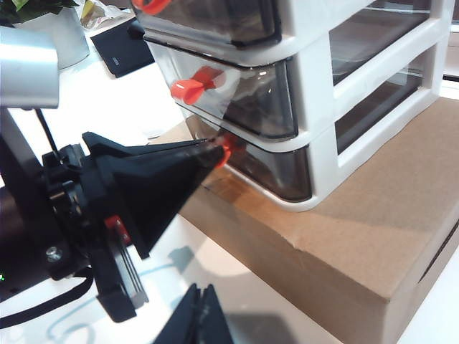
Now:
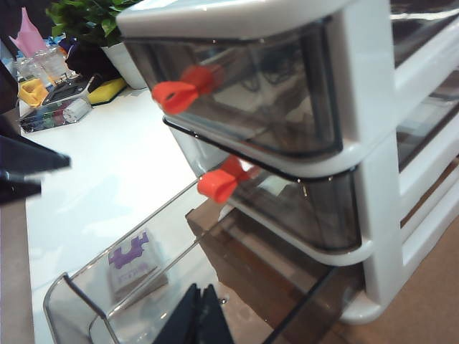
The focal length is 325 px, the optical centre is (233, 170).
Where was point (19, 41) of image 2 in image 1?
out of view
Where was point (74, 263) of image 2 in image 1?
hidden
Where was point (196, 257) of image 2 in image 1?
hidden
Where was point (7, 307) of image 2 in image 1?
out of view
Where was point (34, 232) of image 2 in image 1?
out of view
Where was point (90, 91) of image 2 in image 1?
hidden
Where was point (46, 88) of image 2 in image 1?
out of view
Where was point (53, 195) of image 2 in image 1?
out of view
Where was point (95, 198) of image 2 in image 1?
hidden
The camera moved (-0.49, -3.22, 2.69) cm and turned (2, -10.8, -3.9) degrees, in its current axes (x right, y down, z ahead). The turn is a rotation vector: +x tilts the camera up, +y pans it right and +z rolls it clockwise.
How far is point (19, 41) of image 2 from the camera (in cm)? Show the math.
In image 1: out of view, so can't triangulate
Estimated depth ~ 155.6 cm
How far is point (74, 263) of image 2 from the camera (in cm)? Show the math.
In image 1: hidden, so can't triangulate
Estimated depth ~ 42.2 cm
